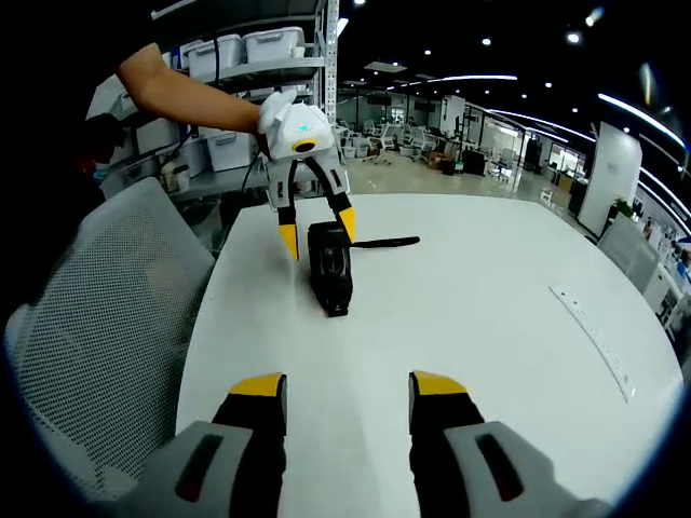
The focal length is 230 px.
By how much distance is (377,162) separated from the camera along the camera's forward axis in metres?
4.68

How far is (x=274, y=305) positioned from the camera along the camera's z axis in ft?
0.91

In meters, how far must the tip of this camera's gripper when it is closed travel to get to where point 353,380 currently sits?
0.09

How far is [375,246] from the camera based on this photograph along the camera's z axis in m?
0.39

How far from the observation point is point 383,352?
0.753ft

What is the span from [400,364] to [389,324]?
0.179ft

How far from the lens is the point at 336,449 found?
0.482 feet

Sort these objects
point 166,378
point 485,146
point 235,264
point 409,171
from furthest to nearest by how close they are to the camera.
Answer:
1. point 485,146
2. point 409,171
3. point 235,264
4. point 166,378

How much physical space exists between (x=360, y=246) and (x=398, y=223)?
13.0 cm

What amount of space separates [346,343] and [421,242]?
25.8cm

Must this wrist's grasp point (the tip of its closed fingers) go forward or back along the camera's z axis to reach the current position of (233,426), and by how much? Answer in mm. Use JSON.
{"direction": "back", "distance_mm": 68}

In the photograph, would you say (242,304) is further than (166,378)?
Yes

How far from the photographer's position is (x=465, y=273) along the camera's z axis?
34.0 centimetres

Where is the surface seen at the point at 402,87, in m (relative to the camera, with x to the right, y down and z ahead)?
(1.447, -4.885, 4.707)

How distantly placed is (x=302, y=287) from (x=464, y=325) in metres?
0.22

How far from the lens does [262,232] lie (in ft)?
1.42

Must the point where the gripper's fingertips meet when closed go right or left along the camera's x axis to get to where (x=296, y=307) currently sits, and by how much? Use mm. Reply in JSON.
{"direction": "left", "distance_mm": 70}

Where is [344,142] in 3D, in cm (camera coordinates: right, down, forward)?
(-9.0, -267.6, 442.9)

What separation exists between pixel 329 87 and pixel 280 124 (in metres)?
0.82

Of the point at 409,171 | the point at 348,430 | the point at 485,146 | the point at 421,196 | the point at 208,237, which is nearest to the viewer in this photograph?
the point at 348,430

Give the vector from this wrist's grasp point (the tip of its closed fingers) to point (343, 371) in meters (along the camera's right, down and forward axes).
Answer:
(-0.009, 0.043, 0.085)

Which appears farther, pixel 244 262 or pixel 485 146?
pixel 485 146

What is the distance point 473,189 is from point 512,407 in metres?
4.32

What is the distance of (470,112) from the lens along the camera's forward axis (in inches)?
174.23

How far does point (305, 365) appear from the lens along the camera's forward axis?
21.5 cm

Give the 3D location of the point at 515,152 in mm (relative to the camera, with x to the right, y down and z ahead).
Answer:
(4479, -3074, 4364)
